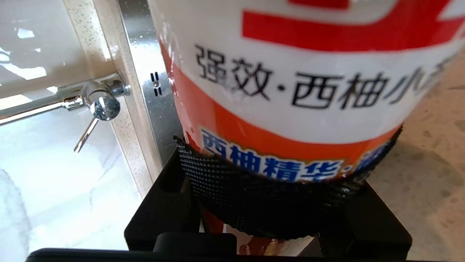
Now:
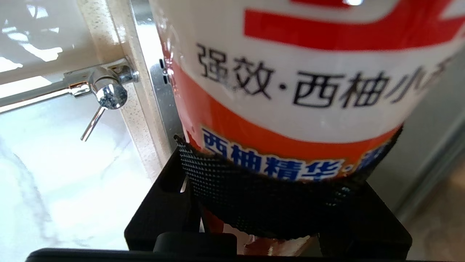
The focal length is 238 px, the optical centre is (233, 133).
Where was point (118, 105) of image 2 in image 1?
[109, 118]
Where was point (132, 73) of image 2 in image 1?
[124, 87]
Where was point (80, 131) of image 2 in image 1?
[72, 145]
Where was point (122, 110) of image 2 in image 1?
[113, 123]
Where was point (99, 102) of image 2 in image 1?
[93, 113]
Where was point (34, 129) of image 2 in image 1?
[24, 144]
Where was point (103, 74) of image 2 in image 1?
[96, 88]
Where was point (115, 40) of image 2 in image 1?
[107, 57]
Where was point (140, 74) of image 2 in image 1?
[132, 87]
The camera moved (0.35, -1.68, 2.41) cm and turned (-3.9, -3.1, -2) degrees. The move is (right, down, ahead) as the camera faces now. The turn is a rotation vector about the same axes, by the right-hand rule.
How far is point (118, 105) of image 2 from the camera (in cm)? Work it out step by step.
Same point in image 1: (109, 118)
Lens distortion: small
With the camera's turn undone = (109, 118) rotated by (3.9, 3.1, 2) degrees = (125, 98)
Shift in x = 125 - 118 = 7 px, too small to triangulate
Depth by eye ≈ 38.2 cm
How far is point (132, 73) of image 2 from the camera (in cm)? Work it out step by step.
Same point in image 1: (124, 87)
Lens distortion: small
With the camera's turn undone = (124, 87) rotated by (3.9, 3.1, 2) degrees = (140, 68)
Shift in x = 140 - 132 = 8 px, too small to triangulate
Depth by eye ≈ 42.5 cm
